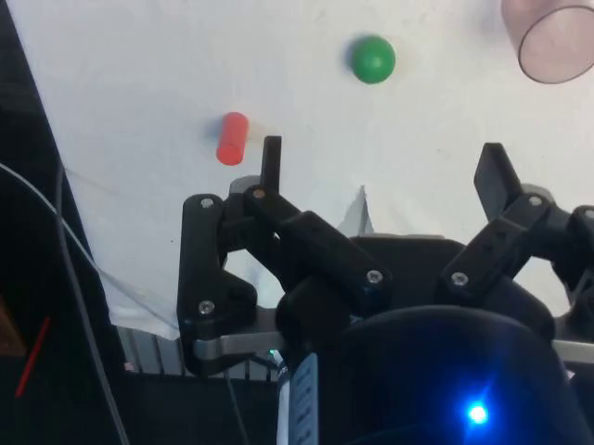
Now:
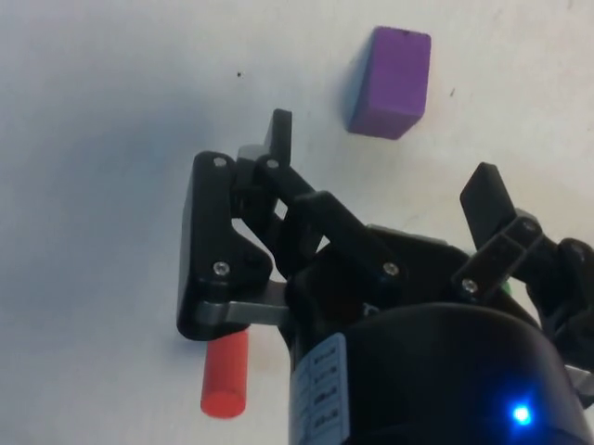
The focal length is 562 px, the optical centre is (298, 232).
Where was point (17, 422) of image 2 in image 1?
[130, 206]
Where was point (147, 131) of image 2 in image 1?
out of view
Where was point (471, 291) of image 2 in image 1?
on the gripper
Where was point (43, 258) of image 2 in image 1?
[112, 85]
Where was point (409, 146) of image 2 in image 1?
out of view
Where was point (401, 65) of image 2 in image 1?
out of view
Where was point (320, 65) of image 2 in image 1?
out of view
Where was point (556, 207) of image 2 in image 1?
out of view
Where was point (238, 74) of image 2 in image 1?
out of view
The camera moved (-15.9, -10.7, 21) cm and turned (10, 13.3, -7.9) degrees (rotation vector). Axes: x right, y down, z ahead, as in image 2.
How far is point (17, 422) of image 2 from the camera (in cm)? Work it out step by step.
Same point in image 1: (130, 206)
Lens distortion: small
With the camera's turn undone = (130, 206) rotated by (-10, -13.3, 7.9) degrees = (-28, 272)
Shift in y = 272 - 422 = -150 px
Pixels from centre = 272 - 232 = 40 px
Depth = (focal length · move down - pixels from centre · move ahead) / shift = (562 · (-10.7) - 40 · 21) / (-150) = (-6013.4 - 840) / (-150) = -6853.4 / (-150) = 45.7 cm
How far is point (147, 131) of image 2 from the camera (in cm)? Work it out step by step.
Same point in image 1: out of view, so can't triangulate
Depth ≈ 31.4 cm
